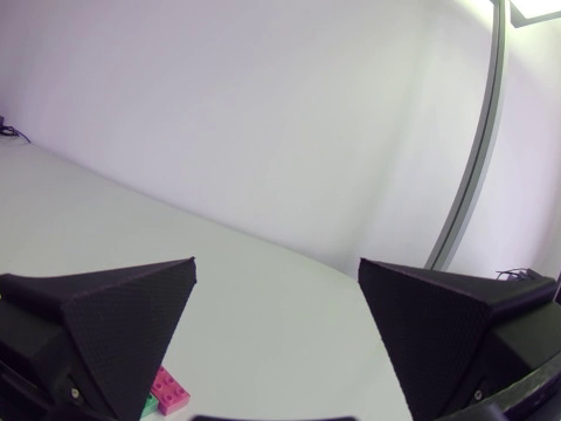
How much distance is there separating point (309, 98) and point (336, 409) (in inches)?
29.22

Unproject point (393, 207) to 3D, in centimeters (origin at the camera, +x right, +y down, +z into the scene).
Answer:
(37.6, -0.7, 83.6)

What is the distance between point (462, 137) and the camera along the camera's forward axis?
0.80 meters

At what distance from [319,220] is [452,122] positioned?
61.6 cm

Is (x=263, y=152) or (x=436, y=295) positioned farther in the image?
(x=263, y=152)

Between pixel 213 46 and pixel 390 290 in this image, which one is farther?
pixel 213 46

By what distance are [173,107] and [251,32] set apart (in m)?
0.32

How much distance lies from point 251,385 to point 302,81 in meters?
0.74

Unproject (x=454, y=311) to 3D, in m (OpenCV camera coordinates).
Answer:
(0.045, 0.027, 0.055)

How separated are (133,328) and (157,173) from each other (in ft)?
2.52

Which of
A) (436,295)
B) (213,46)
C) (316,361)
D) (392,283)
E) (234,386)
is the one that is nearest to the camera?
(436,295)

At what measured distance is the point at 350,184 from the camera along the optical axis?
2.636 feet

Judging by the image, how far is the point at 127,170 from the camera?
73.1cm

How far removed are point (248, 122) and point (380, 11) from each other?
0.60 m

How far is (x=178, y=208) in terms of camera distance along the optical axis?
77.2 cm

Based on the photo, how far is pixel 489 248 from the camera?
94.7cm

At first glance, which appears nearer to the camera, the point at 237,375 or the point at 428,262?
the point at 237,375

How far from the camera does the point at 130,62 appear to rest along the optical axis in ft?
2.10

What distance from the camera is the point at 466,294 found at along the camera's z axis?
0.05 m

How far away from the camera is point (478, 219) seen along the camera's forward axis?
2.953ft

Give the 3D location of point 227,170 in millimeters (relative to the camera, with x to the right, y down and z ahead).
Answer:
(-155, -117, 760)

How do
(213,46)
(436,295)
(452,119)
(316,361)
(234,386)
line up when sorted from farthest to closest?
(452,119), (213,46), (316,361), (234,386), (436,295)

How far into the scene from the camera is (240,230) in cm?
80.8
